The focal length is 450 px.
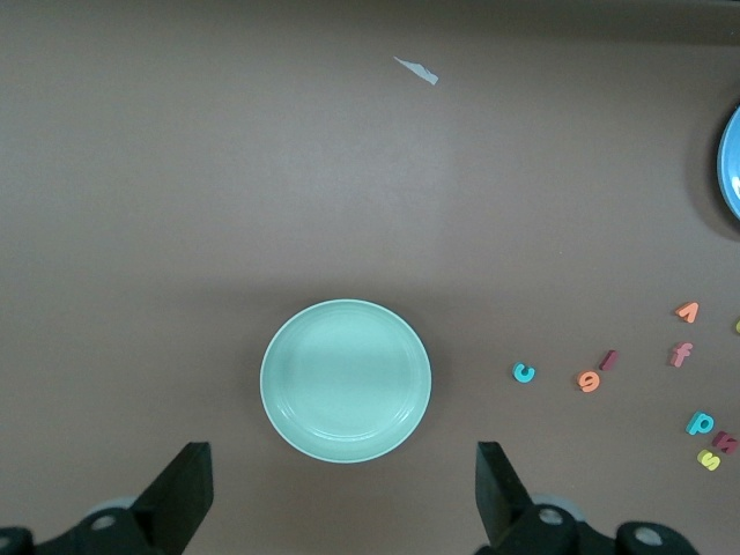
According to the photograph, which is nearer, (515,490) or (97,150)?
(515,490)

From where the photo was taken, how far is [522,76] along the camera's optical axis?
0.505 metres

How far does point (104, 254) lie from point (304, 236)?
229mm

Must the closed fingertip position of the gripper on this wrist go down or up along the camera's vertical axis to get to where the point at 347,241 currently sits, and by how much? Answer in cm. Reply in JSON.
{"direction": "up", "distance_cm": 11.0}

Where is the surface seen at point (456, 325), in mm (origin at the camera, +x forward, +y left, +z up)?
(539, -99, -52)

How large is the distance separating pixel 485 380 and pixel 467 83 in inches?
13.78

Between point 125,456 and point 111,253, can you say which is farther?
point 125,456

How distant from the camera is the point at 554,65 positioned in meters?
0.505

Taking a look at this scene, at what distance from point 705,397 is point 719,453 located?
0.081m

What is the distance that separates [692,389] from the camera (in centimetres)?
56.5

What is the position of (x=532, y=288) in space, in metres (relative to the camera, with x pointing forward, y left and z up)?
(0.538, -0.191, -0.007)

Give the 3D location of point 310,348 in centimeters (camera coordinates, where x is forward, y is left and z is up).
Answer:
(53.1, 7.5, -7.8)

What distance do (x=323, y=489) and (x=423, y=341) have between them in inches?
8.90

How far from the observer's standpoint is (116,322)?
51.9 cm

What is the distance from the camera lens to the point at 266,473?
55.2 cm

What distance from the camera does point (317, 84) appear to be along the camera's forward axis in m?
0.496

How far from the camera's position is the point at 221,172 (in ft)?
1.651

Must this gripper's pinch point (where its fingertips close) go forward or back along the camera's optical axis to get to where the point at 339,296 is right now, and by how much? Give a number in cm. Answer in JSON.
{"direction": "forward", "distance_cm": 36.4}

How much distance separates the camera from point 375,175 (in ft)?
1.679

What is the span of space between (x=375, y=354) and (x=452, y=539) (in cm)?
27.0

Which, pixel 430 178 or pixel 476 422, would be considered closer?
pixel 430 178

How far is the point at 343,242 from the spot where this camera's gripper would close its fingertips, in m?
0.373

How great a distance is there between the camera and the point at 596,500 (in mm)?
579

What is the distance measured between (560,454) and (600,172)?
353 millimetres

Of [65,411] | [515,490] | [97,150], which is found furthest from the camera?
[65,411]

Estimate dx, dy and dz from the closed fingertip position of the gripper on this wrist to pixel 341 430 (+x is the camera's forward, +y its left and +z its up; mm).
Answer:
(380, 28, -118)

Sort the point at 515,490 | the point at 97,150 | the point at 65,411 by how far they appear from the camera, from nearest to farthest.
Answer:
the point at 515,490 → the point at 97,150 → the point at 65,411
